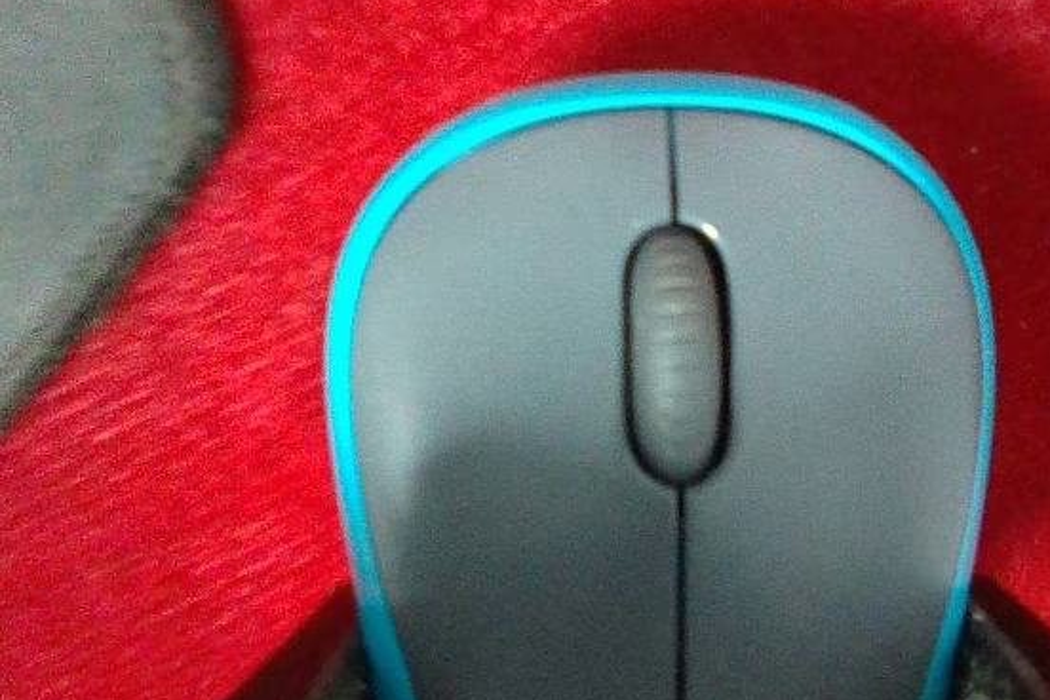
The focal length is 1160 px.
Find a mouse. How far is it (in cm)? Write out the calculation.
Position in the image: (661, 326)
Endpoints: (333, 451), (990, 451)
Size in pixels = 990 - 333 = 657 px
Real size ≈ 5.6 cm
Depth = focal length · real size / size in pixels = 1160 · 5.6 / 657 = 9.9 cm
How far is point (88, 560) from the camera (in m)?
0.152
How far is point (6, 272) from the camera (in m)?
0.131
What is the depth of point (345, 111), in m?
0.126
